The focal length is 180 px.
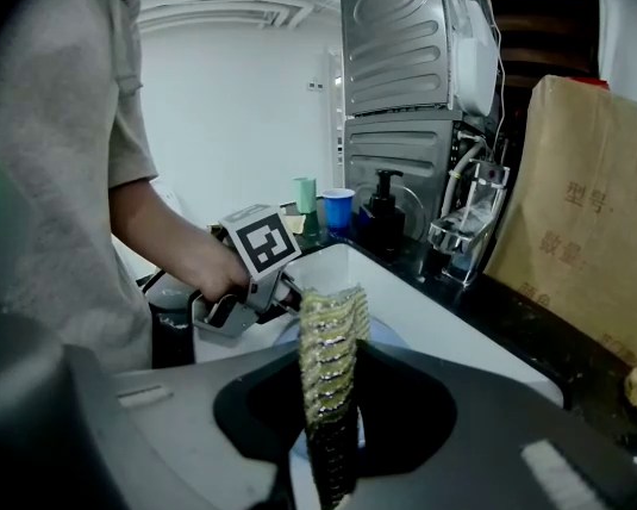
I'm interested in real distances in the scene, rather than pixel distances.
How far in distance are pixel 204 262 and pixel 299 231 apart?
0.749 ft

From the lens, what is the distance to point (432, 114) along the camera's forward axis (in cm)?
37.1

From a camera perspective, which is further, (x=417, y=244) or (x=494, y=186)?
(x=417, y=244)

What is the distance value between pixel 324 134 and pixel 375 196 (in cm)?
220.0

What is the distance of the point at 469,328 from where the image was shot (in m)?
0.173

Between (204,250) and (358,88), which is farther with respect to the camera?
(358,88)

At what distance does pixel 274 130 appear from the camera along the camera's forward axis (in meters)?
1.737

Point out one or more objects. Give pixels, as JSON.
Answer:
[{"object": "scrubber", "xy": [328, 356]}]

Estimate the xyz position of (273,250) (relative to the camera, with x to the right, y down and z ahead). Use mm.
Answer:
(-51, -5, 200)

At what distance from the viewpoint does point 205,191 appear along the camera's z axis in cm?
172.4

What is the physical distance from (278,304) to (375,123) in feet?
2.264

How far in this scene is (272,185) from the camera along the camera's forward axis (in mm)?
2016

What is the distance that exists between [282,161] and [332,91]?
1102mm

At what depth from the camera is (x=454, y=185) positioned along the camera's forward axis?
1.377ft

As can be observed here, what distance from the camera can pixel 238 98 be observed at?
1419 millimetres

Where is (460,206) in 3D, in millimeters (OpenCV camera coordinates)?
(475, -163, 483)

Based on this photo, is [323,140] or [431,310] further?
[323,140]

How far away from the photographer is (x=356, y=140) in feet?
2.194
